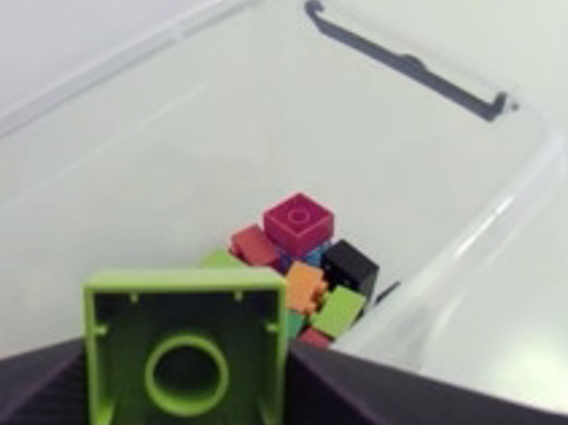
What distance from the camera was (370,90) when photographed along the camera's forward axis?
1.014ft

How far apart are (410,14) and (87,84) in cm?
43.7

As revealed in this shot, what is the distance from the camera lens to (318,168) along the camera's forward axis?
14.88 inches

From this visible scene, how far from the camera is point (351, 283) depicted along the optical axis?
0.36m

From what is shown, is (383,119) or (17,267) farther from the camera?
(383,119)

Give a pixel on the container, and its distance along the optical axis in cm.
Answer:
(429, 90), 28.0 cm

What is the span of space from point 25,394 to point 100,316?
2.8 centimetres

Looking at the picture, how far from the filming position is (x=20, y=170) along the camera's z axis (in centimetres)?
26.1

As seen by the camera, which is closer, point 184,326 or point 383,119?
point 184,326

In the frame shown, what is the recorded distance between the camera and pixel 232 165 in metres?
0.36

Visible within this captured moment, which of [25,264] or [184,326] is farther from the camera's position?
[25,264]

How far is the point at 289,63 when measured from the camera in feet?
1.09

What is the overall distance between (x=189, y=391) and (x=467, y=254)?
4.86 inches

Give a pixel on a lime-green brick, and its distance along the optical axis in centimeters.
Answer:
(187,375), 9.5 centimeters

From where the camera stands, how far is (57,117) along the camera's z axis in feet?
0.86

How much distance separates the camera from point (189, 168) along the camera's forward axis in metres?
0.33

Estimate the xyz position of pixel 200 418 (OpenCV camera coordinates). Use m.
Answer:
(-0.013, 0.034, 0.095)

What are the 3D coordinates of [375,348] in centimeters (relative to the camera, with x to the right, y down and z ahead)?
(2.7, 3.9, 17.3)

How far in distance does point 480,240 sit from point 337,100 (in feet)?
0.52
